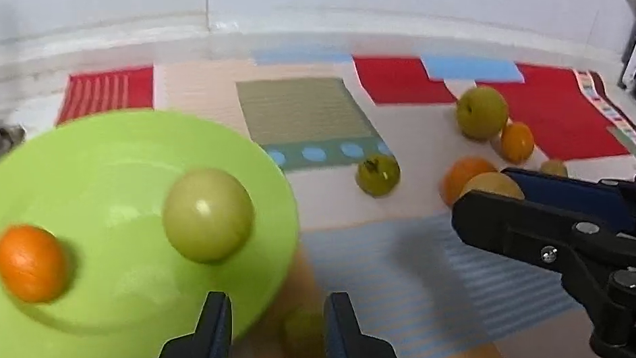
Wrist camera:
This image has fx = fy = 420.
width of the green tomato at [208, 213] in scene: 4.9cm
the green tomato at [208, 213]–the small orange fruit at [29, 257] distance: 9.5cm
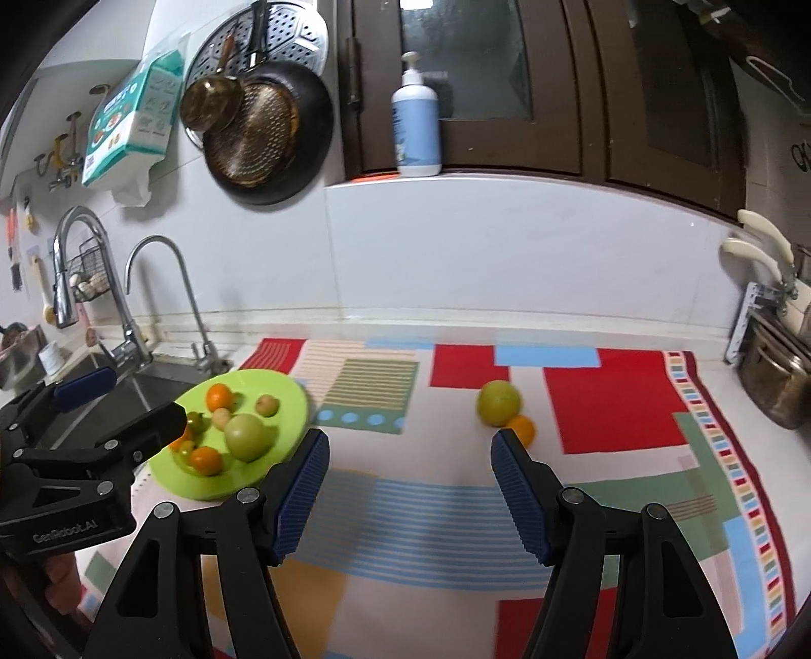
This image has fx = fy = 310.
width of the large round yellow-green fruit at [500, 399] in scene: 4.9cm
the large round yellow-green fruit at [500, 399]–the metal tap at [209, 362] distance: 45.2cm
